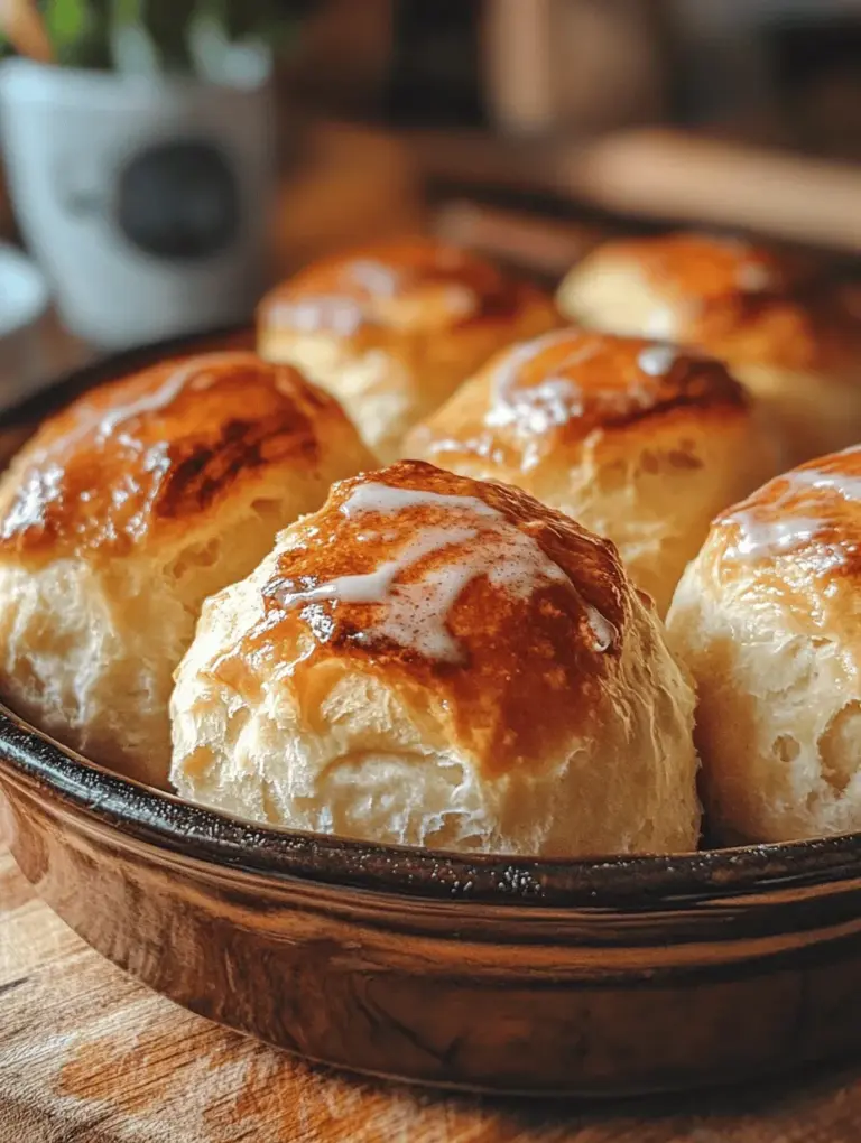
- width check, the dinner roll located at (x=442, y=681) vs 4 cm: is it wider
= Yes
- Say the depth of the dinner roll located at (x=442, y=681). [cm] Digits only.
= 26.6
